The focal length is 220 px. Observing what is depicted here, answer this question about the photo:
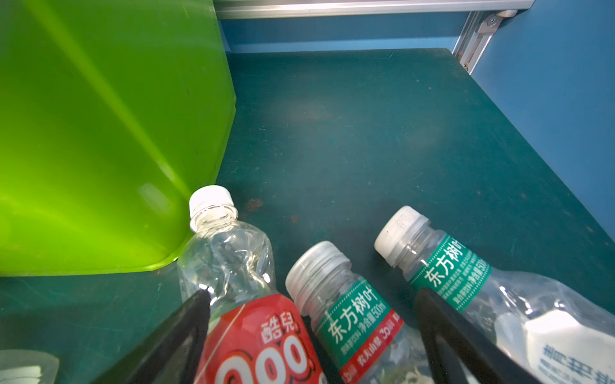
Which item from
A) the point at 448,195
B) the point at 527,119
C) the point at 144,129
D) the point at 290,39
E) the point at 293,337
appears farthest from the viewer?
the point at 290,39

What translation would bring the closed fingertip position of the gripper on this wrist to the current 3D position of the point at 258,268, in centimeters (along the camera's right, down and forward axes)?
(-2.8, -0.2, 3.0)

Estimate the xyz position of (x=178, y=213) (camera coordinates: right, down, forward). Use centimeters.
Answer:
(-10.2, 2.6, 16.8)

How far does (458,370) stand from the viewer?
77mm

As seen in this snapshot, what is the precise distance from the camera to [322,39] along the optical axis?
15.31 inches

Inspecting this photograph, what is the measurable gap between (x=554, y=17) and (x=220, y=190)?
1.461 feet

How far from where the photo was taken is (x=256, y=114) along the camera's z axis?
285mm

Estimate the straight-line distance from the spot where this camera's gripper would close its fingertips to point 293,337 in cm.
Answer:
2.1

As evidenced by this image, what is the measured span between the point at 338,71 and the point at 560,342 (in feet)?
1.134

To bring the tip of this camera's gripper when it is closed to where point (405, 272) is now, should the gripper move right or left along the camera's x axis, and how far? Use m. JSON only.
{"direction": "right", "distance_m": 0.064}

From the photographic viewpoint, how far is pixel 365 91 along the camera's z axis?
1.021 ft

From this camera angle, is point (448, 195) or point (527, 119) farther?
point (527, 119)

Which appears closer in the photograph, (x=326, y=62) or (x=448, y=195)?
(x=448, y=195)

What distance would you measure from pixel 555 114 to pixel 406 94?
0.581ft

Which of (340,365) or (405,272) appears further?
(405,272)

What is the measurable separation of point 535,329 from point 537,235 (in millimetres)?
111

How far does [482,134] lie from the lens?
252 millimetres

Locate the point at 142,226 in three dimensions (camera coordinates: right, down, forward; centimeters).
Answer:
(-11.0, 3.1, 14.2)

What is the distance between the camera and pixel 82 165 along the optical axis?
0.102m

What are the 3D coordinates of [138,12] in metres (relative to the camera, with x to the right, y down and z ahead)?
(-0.096, -0.086, 0.120)

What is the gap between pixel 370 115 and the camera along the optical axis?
0.911 feet

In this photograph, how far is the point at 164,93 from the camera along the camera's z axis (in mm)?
144

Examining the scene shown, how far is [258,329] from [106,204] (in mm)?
104

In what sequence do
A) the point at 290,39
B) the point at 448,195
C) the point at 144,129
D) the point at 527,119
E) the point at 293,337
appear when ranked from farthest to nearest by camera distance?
the point at 290,39, the point at 527,119, the point at 448,195, the point at 144,129, the point at 293,337

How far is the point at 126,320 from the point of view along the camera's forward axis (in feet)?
0.492

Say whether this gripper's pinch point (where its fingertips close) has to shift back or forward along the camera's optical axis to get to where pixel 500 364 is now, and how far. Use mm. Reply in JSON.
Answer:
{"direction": "back", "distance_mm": 37}

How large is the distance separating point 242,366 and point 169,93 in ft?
0.516
